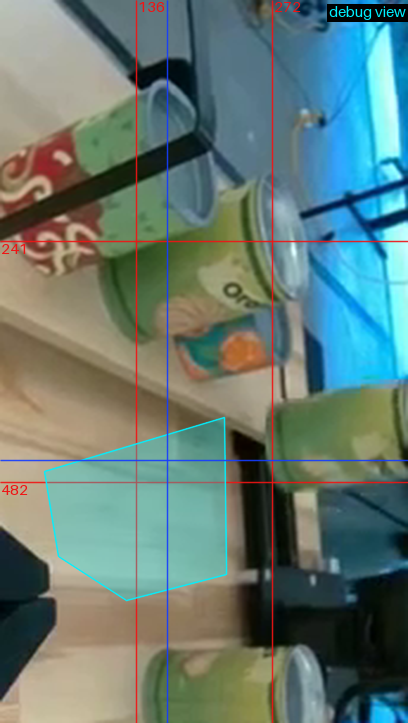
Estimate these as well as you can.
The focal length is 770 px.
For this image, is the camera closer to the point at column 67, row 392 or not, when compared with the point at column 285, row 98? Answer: Yes.
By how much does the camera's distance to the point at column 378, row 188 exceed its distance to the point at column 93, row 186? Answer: Around 357.6 centimetres.
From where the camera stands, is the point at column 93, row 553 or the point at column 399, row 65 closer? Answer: The point at column 93, row 553.
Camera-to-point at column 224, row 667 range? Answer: Around 45.6 centimetres.
